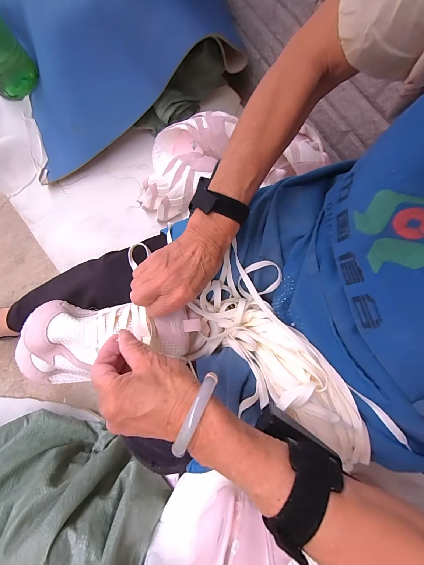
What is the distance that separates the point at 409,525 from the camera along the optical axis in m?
0.20

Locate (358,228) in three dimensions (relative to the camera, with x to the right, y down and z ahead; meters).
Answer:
(0.126, -0.049, 0.259)

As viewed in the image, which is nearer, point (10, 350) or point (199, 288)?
point (199, 288)

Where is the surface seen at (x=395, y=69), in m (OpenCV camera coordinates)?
(0.157, -0.186, 0.251)

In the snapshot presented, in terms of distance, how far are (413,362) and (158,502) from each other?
41.5 centimetres

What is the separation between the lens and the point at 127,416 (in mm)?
213

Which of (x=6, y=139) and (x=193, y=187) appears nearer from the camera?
(x=193, y=187)

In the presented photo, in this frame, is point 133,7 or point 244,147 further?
point 133,7

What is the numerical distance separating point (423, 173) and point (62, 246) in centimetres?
74.4

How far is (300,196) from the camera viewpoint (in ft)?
1.25

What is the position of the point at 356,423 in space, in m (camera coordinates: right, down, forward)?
(0.147, 0.146, 0.324)

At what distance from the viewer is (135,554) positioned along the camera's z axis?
1.355 feet

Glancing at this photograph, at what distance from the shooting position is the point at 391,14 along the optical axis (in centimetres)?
20.6

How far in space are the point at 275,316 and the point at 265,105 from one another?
0.23m

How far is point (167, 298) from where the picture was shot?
300mm

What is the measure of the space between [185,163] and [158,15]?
0.74 metres

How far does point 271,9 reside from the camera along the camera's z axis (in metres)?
0.68

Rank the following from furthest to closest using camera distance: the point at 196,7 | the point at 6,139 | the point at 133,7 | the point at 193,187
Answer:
the point at 196,7 > the point at 133,7 > the point at 6,139 > the point at 193,187

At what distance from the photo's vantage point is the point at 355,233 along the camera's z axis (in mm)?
264

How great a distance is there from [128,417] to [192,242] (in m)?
0.18

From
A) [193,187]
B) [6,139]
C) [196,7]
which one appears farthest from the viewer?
[196,7]

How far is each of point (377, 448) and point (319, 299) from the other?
0.17m

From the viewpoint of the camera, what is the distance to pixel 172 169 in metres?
0.65
